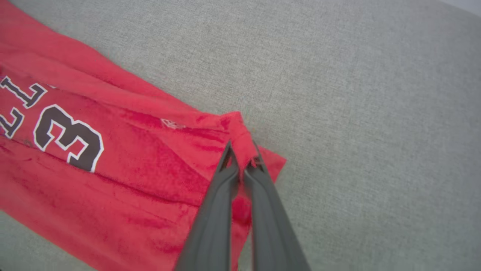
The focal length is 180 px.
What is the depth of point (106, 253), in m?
0.140
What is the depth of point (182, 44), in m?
0.191
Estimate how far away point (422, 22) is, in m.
0.213
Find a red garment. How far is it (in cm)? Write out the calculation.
Position in the image: (111, 206)
Opposite edges: (49, 240), (129, 73)
Size in pixels = √((129 − 49)² + (240 − 73)²) = 185 px
Actual size ≈ 16.3 cm
Depth = focal length × actual size ÷ size in pixels = 180 × 16.3 ÷ 185 = 15.9 cm
